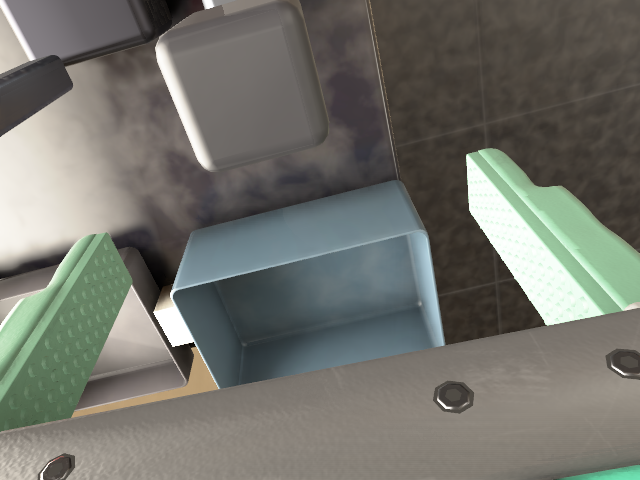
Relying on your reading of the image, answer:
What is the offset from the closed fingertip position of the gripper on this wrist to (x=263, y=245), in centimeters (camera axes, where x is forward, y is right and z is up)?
(31.3, -4.5, -1.1)

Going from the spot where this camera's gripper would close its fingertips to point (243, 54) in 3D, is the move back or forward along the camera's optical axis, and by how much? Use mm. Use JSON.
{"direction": "back", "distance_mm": 30}

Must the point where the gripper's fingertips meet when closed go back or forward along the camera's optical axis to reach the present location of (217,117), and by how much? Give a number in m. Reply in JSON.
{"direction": "back", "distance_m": 0.022}

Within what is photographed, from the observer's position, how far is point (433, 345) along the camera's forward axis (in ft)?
1.78

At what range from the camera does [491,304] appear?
5.875ft

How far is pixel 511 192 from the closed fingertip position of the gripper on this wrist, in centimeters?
6.5

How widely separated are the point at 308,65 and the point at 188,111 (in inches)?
1.34

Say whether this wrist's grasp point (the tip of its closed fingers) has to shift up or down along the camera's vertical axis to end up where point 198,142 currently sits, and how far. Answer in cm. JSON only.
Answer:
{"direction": "up", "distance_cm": 2.1}

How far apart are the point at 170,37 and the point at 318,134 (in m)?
0.04

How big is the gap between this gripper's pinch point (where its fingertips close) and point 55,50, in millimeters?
309

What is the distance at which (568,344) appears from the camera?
0.06 meters

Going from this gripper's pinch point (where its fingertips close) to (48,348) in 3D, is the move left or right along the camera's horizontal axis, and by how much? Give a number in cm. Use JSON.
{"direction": "left", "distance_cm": 5.3}

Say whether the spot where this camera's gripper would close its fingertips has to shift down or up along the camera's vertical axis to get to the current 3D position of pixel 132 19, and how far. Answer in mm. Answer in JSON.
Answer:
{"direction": "up", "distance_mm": 153}

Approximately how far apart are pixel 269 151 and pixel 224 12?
0.04 metres

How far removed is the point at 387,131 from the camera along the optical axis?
0.49m

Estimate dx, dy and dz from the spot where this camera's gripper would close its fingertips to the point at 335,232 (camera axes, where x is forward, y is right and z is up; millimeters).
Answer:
(300, 24, 1)

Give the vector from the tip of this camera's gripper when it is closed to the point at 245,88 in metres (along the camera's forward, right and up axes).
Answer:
(-0.025, -0.010, 0.034)

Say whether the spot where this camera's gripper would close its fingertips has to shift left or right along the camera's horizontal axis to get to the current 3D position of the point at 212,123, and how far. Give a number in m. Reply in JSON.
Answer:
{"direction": "left", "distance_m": 0.020}

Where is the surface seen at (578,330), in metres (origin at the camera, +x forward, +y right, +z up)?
(0.063, 0.033, -0.012)

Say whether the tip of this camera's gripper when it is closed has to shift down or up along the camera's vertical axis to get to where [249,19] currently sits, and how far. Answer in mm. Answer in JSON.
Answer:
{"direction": "up", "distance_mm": 48}
